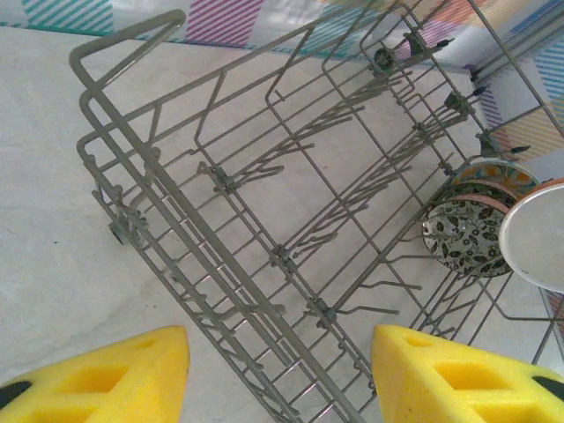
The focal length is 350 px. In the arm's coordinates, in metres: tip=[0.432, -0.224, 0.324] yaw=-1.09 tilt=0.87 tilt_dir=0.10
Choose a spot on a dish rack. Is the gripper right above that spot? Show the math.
Dish rack: at (286, 294)
Spot straight below the gripper: (162, 335)
Error right in the picture ≈ 0.139 m
Error up in the picture ≈ 0.045 m
Picture right, in the arm's axes = (cos(yaw), sin(yaw)) = (cos(-1.09), sin(-1.09)) = (0.462, -0.887)
Picture up, in the arm's axes = (-sin(yaw), cos(yaw)) = (0.887, 0.462)
Move = error right × picture right + error up × picture up = 0.139 × (0.462, -0.887) + 0.045 × (0.887, 0.462) = (0.104, -0.103) m
Goal = tip + move = (0.432, -0.224) + (0.104, -0.103) = (0.536, -0.327) m
Distance to move = √(0.104² + (-0.103)²) = 0.146 m
Lined up (within 0.02 m)? 0.146 ≥ 0.02, so no
